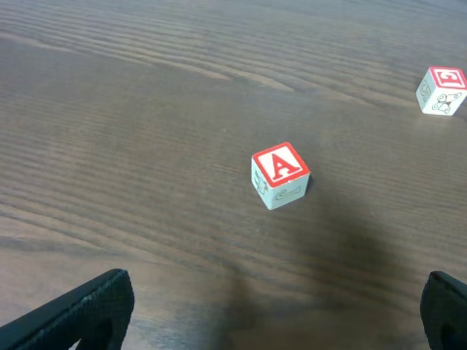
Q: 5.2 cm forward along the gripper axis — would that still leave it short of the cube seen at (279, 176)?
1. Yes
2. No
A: 1. Yes
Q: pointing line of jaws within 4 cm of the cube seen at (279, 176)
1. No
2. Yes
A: 2. Yes
